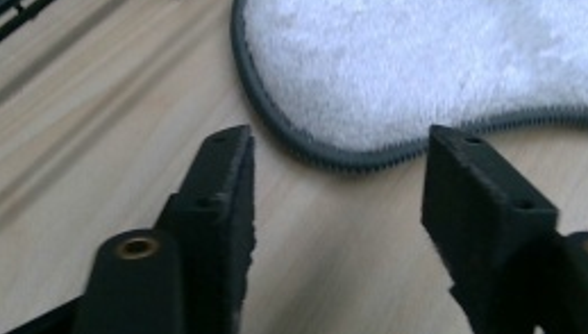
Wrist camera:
Range to pixel (x=412, y=60)? No need to be exact. Tell me briefly. The distance between the lens and pixel (x=412, y=60) is 148 mm.
What's the camera depth reading for pixel (x=482, y=85)? No need to be exact. Tell me briefly. The camera is separated from pixel (x=482, y=85) by 148 mm.
How much larger is the depth of pixel (x=353, y=3) than that of pixel (x=203, y=196)? No need to be exact. Tell me briefly. With pixel (x=203, y=196) set to zero depth, pixel (x=353, y=3) sits at 80 mm.
What's the depth to pixel (x=294, y=114)? No need to be exact. Tell me briefly. The distance between the lens and pixel (x=294, y=114) is 147 mm.
I'd like the distance from the camera to pixel (x=418, y=5). No need to be exact. Tell me briefly. The camera is separated from pixel (x=418, y=5) by 156 mm.
What's the depth to pixel (x=371, y=101)? No need to be exact. Tell me briefly. From the viewpoint of this photo, pixel (x=371, y=101) is 144 mm away.
